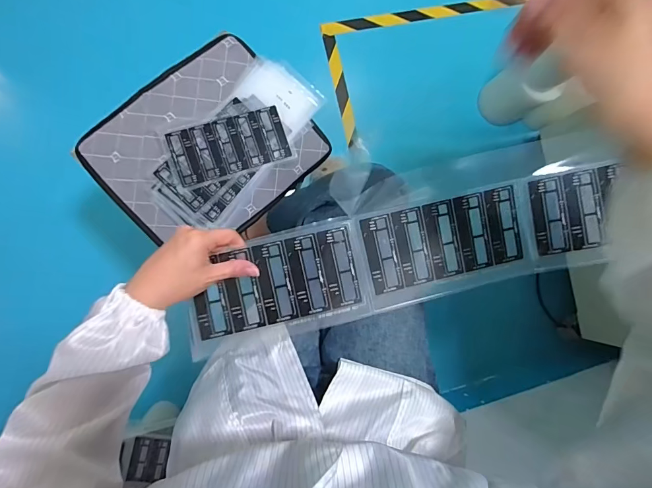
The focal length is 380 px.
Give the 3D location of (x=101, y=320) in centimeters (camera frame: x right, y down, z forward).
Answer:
(-20.8, 7.1, 34.9)

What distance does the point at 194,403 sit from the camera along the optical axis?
1.559ft

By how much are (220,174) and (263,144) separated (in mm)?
85

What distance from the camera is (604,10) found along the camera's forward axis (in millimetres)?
214

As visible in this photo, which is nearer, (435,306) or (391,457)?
(391,457)

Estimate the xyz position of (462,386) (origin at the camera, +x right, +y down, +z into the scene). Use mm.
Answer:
(393, 410, 1080)

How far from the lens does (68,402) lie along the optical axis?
1.117ft

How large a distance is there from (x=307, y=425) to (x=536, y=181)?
0.374m

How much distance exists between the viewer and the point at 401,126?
101.4cm

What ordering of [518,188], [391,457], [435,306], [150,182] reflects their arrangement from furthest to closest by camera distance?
[435,306] → [150,182] → [518,188] → [391,457]

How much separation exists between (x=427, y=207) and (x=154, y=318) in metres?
0.307

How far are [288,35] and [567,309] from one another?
207.1 cm

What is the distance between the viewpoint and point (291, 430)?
1.356 ft

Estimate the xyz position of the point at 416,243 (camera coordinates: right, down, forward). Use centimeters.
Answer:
(10.3, 0.0, 42.8)

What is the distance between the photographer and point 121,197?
0.593 metres

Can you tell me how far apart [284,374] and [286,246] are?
0.172 meters

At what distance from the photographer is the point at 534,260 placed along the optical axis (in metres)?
0.434

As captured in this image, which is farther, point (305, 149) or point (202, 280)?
point (305, 149)

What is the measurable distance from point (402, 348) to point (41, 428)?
38.5 cm

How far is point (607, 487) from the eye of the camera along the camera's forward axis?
0.854 ft

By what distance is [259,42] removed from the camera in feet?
6.934

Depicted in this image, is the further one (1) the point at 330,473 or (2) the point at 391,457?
(2) the point at 391,457

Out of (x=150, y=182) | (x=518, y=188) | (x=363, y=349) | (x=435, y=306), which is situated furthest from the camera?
(x=435, y=306)
